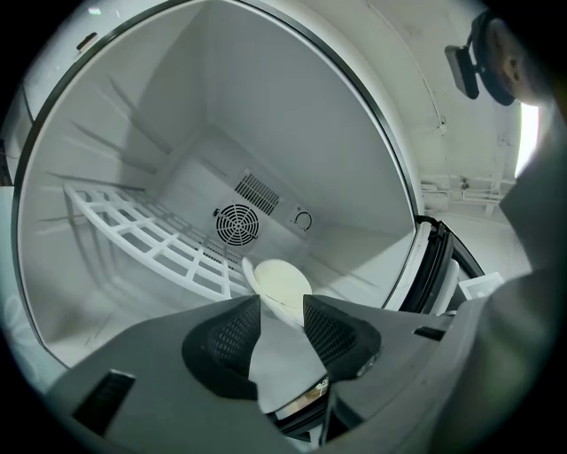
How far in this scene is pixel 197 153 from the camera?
7.87 inches

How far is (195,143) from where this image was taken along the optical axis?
0.634 ft

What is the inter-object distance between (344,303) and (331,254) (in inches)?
8.16

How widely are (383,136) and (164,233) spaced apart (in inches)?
9.64

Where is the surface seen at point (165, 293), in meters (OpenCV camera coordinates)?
(-0.252, 0.142, 0.213)

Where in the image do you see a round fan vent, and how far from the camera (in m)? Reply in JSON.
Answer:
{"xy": [236, 223], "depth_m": 0.248}

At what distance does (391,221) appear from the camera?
0.580ft

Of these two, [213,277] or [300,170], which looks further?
[300,170]

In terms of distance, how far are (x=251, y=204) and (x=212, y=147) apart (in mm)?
132

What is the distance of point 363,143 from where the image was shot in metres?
0.109

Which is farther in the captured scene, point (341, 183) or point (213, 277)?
point (341, 183)

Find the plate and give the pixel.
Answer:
(282, 282)

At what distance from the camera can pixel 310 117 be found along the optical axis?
0.378ft

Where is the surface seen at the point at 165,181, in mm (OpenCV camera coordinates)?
(-208, -82, 183)

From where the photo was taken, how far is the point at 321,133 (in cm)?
12.8

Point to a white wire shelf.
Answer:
[146,238]

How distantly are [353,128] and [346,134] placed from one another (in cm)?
1.1

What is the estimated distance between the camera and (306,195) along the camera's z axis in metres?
0.281

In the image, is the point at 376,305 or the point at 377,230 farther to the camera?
the point at 377,230

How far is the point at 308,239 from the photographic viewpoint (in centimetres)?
33.3
